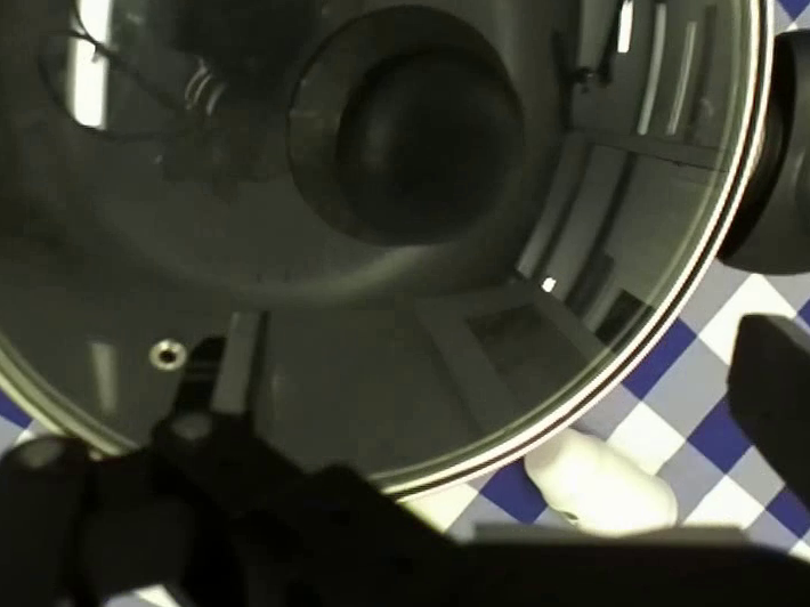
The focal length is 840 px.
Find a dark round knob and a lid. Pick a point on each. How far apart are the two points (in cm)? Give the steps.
Dark round knob: pixel (428, 142), depth ≈ 18.6 cm
Lid: pixel (326, 82), depth ≈ 19.2 cm
Offset across the image ≈ 2.7 cm
Depth offset = 19.2 − 18.6 = 0.6 cm
Distance = √(offset across the image² + depth offset²) = √(2.7² + 0.6²) = 2.8 cm
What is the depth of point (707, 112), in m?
0.270
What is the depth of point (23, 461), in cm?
10.4
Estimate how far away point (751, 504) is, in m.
0.474
